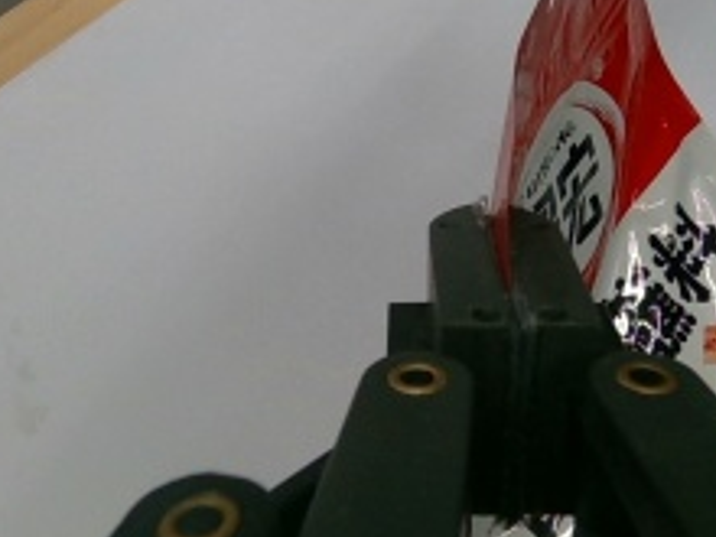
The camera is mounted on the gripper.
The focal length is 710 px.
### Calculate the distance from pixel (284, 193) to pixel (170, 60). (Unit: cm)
Roughly 11.8 centimetres in a straight line.

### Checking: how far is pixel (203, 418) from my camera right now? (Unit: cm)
Close to 28.1 centimetres.

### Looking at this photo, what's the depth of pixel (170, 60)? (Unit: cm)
It's 38.4 centimetres away.

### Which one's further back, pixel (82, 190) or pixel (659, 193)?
Pixel (82, 190).

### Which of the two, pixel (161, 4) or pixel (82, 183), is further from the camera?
Pixel (161, 4), by depth.

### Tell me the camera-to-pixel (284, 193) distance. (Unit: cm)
Its depth is about 32.6 centimetres.

